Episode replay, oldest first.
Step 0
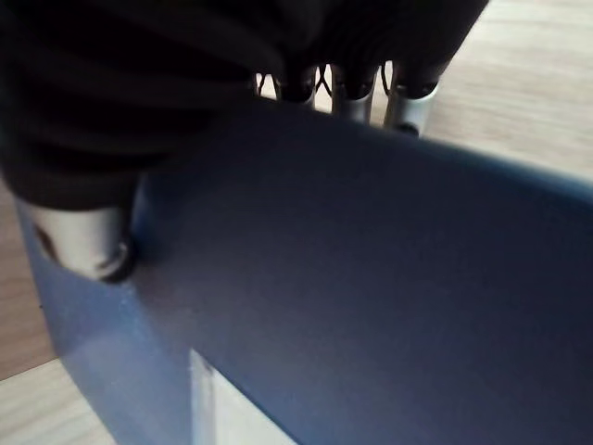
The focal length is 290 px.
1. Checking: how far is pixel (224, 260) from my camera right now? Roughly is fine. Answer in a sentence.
Measured from the camera, pixel (224, 260) is 8 cm away.
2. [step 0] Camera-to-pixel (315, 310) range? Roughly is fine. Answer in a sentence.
The depth of pixel (315, 310) is 7 cm.
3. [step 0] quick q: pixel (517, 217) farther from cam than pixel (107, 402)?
Nope.
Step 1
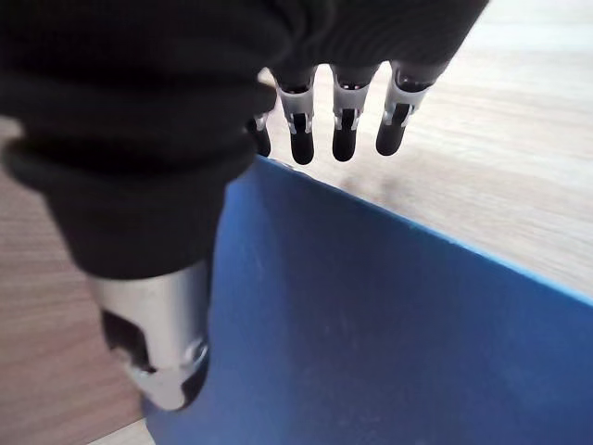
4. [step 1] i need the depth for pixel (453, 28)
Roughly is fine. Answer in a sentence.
Along the camera's viewing axis, pixel (453, 28) is 7 cm out.
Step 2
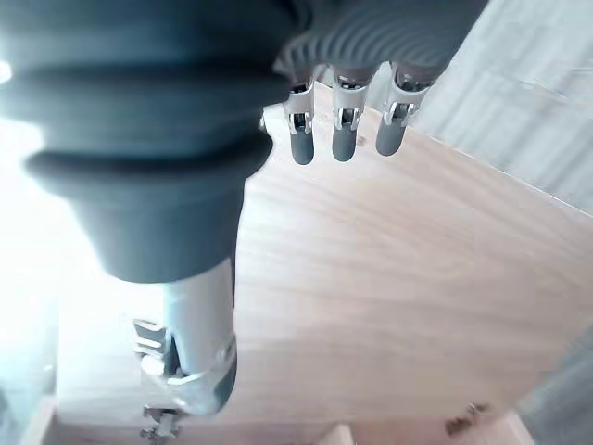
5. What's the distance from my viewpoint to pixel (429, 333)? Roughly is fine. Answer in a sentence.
From where the picture was taken, pixel (429, 333) is about 45 cm away.
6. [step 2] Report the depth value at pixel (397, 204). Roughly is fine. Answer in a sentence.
Pixel (397, 204) sits 34 cm from the camera.
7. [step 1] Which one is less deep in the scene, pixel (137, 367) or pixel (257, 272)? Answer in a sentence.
Of pixel (257, 272) and pixel (137, 367), the one nearer the lens is pixel (137, 367).
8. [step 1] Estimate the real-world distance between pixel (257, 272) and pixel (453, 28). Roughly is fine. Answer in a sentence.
Going straight from pixel (257, 272) to pixel (453, 28) covers 12 cm.
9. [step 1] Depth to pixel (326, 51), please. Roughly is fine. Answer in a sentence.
The range from the camera to pixel (326, 51) is 7 cm.
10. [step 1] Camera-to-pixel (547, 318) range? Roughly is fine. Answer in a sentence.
The range from the camera to pixel (547, 318) is 8 cm.
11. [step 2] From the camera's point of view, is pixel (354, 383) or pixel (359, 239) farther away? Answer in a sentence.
From the camera's viewpoint, the farther of pixel (359, 239) and pixel (354, 383) is pixel (354, 383).
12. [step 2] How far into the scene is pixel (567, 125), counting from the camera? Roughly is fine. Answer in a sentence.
The estimated depth of pixel (567, 125) from the camera is 61 cm.
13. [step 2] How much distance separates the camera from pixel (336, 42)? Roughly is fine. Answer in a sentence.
Pixel (336, 42) appears at a camera distance of 6 cm.
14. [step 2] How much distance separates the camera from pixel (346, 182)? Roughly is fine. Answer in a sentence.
Pixel (346, 182) has a depth from the camera of 32 cm.
